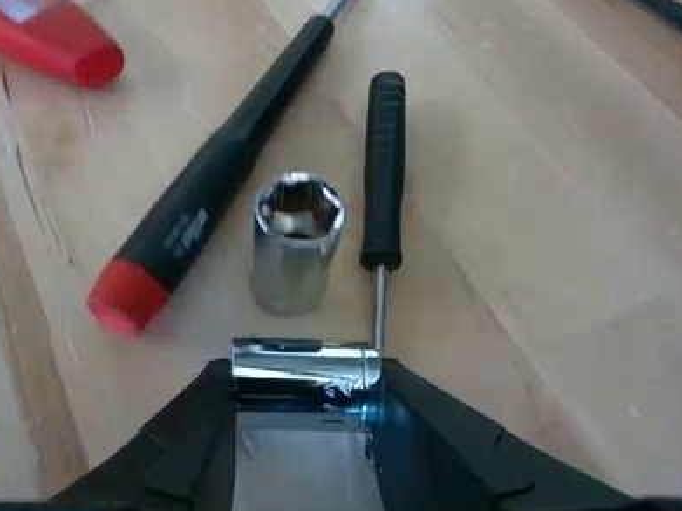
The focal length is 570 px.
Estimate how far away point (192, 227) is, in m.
0.12
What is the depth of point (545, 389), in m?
0.12
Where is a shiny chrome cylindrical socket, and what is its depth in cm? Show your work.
Position in the image: (300, 206)
Edges: (254, 240), (336, 246)
Span in pixels = sqrt((336 - 254)**2 + (246 - 240)**2) = 82 px
Real span ~ 1.5 cm
Distance from the camera = focal length * real span / span in pixels = 570 * 1.5 / 82 = 10.4 cm
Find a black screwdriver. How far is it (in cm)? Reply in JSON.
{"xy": [145, 269], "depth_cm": 11.0}
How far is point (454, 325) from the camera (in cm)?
12.3
